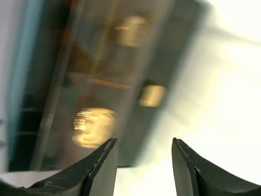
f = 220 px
Question: How far back from the lens is the knob at (94, 125)? Use centimeters.
Answer: 36.2

Question: So is the surface at (57, 24) further from the camera than 22 cm, would you say?
Answer: yes

Question: how far apart the knob at (94, 125) and the surface at (57, 24)
Use centimeters.
Answer: 16.1

Question: Which of the surface at (141, 135) and the surface at (13, 89) is at the front, depth-wise?
Answer: surface at (13, 89)

Question: the depth at the surface at (75, 75)? Use centimeters.
Answer: 31.1

Question: Is the surface at (17, 108) less than 50 cm from the camera?
Answer: yes

